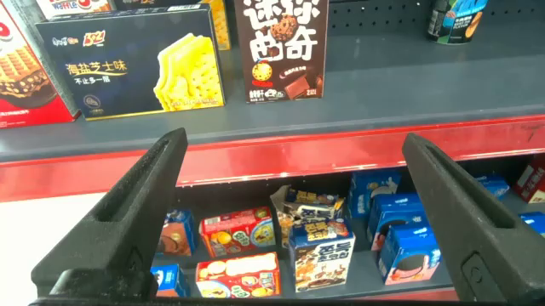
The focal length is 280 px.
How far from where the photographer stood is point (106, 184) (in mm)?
274
